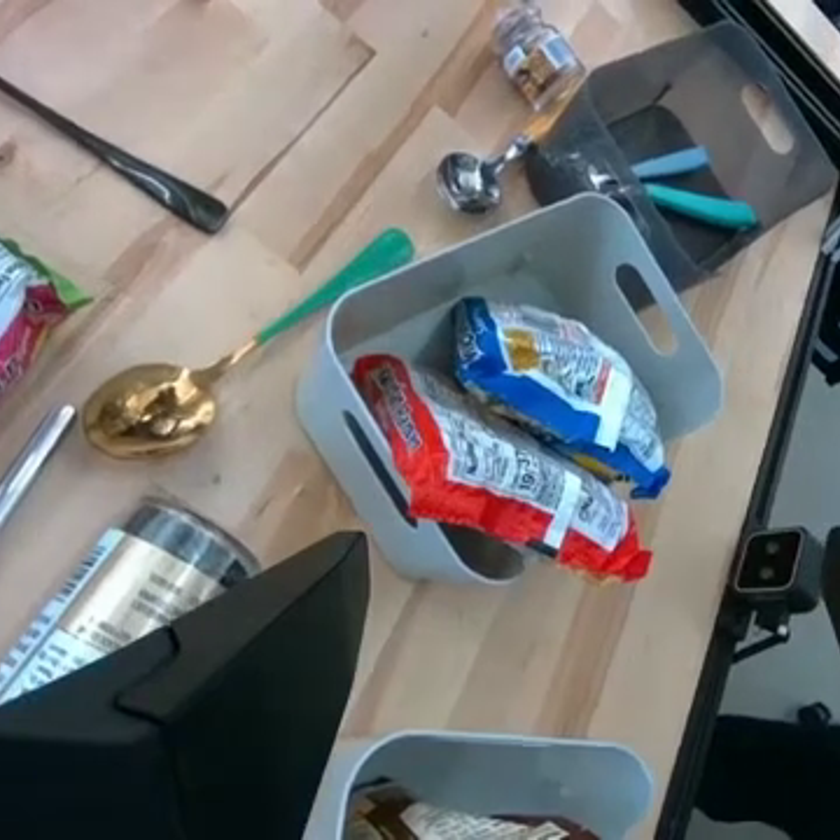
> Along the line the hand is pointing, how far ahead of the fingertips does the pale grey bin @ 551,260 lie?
14in
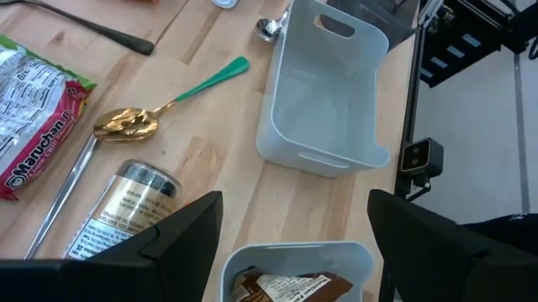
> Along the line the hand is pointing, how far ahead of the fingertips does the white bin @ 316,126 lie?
10in
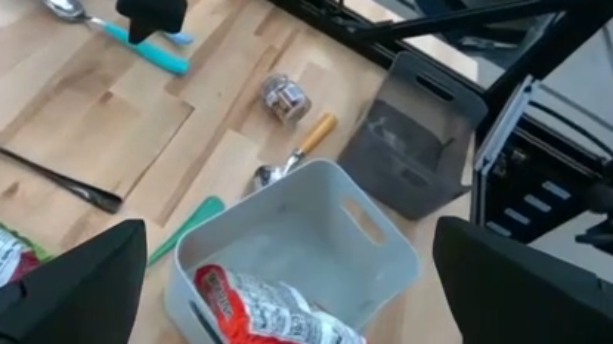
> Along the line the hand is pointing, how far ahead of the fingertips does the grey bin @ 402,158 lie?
15in
